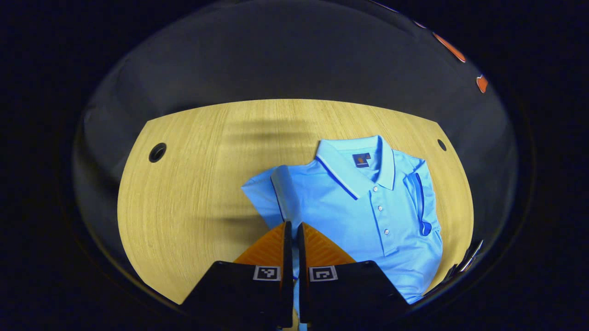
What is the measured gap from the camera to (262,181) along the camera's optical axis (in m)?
0.215

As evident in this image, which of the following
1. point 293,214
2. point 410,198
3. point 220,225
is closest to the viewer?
point 293,214

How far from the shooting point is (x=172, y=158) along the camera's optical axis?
223 mm

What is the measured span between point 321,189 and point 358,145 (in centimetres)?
12.4

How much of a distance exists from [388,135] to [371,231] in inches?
9.88

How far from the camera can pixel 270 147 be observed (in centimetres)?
24.9

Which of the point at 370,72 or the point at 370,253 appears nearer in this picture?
the point at 370,253

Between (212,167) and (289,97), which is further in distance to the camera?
(289,97)

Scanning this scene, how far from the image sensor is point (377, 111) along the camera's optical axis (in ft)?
1.073

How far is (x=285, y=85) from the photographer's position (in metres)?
0.269

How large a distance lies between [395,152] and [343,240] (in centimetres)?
22.8

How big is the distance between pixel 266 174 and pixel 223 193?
75 millimetres

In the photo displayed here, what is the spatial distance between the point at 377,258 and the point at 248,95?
43.9cm

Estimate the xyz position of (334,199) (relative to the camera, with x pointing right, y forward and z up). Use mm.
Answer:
(59, 207, -51)

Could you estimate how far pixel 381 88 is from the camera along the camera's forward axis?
26.1 cm

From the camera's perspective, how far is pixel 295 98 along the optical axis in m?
0.313

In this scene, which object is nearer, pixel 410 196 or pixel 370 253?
pixel 370 253

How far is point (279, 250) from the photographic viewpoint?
0.091 meters

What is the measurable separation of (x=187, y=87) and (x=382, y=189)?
18.45 inches

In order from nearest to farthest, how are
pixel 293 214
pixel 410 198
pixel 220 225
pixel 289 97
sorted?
pixel 293 214 < pixel 220 225 < pixel 410 198 < pixel 289 97

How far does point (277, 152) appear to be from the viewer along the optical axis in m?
0.245

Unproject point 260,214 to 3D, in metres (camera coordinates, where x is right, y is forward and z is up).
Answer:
(-0.047, 0.194, -0.072)

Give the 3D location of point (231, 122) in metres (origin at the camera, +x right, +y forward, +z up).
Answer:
(-0.131, 0.273, 0.113)
